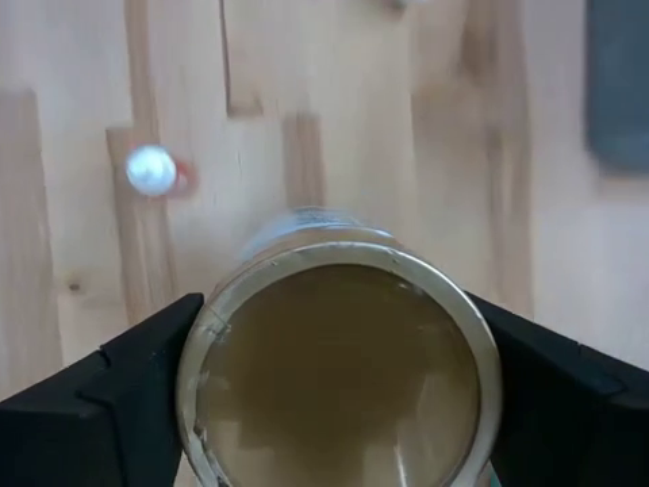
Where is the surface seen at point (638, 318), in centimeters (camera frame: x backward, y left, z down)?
(-23.2, -15.8, 3.8)

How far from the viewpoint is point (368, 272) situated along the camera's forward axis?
79 millimetres

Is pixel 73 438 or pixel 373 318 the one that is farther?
pixel 373 318

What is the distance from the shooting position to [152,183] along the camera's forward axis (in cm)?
16.5

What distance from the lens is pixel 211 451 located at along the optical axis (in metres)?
0.08

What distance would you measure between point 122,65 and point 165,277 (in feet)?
0.33

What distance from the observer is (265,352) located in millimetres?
78

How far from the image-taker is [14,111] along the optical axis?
0.19m

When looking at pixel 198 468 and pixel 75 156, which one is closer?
pixel 198 468

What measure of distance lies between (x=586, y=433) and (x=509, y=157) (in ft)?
0.58

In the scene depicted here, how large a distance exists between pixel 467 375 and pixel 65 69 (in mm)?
211

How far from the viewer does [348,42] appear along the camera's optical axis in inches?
8.16

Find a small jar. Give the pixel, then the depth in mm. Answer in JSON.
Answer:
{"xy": [335, 359], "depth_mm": 80}

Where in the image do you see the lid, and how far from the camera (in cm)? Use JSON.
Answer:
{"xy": [335, 318], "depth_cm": 7.9}

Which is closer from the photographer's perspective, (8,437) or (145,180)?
(8,437)

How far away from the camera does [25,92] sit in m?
0.19

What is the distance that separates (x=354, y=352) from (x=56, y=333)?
18.0 cm

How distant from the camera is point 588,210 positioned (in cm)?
22.5

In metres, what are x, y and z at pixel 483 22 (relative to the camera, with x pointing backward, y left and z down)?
(-0.214, -0.076, -0.106)
